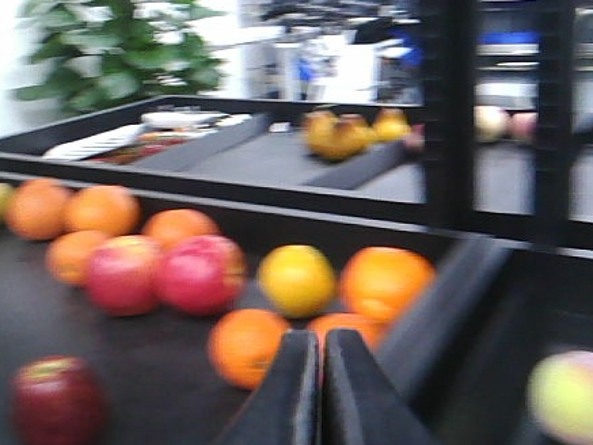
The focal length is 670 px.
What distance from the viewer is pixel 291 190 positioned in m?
1.031

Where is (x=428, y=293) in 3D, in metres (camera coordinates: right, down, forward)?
(0.130, 0.071, 0.663)

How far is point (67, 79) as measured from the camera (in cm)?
278.7

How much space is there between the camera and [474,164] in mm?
840

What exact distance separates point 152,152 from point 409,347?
3.504 ft

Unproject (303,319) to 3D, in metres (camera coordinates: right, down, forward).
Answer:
(0.007, 0.111, 0.766)

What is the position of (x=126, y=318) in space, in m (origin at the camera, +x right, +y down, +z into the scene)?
(-0.199, 0.113, 0.800)

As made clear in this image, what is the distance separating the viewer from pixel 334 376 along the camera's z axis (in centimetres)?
10.0

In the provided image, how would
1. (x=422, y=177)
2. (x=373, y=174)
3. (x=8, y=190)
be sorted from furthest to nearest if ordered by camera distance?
(x=373, y=174)
(x=8, y=190)
(x=422, y=177)

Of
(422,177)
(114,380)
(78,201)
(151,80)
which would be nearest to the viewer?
(114,380)

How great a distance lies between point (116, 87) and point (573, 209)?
7.048ft

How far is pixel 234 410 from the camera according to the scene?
2.000 feet

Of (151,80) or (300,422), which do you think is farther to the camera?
(151,80)

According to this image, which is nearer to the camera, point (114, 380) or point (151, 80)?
point (114, 380)

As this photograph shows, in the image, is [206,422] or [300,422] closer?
[300,422]

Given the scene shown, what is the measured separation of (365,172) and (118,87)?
1606 mm

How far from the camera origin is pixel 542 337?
27.54 inches

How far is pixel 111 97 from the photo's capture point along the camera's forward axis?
2596mm

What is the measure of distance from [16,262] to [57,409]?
1.703 ft

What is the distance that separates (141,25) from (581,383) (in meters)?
2.569

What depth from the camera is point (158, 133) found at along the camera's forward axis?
1.640 m

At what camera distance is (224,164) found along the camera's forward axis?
1461 mm

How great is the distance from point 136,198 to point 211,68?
1943 millimetres
